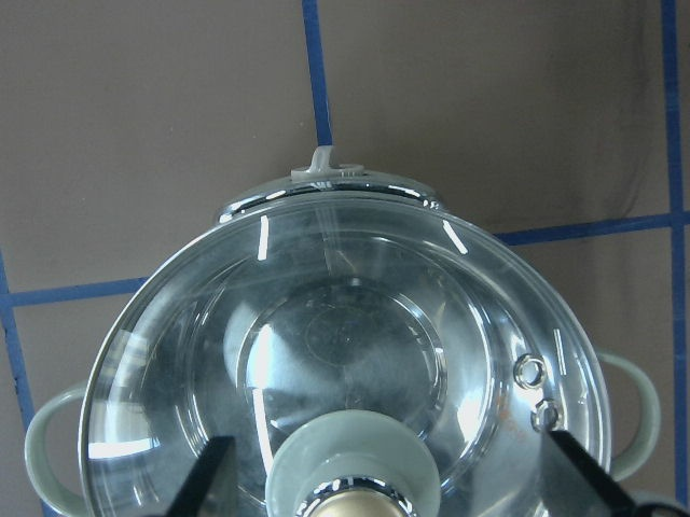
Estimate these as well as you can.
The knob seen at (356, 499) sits 168 millimeters from the camera.
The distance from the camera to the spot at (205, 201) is 346 millimeters.
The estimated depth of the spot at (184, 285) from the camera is 226 millimeters.
